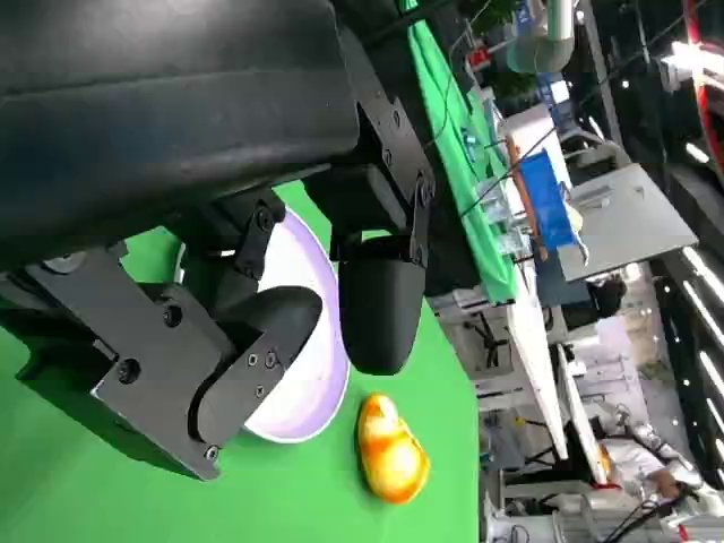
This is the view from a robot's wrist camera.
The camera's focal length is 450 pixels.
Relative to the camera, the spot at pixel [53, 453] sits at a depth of twenty centimetres.
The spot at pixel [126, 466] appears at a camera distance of twenty-three centimetres.
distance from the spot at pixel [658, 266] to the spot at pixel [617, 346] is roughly seventy-nine centimetres
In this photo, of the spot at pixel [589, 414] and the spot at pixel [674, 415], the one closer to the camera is the spot at pixel [589, 414].
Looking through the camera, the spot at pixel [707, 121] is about three hundred forty-one centimetres away.
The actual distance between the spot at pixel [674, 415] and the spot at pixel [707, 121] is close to two hundred fifty centimetres.
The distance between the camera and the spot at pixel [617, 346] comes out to three hundred ninety-five centimetres.
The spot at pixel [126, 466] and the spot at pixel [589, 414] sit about three hundred nineteen centimetres from each other.
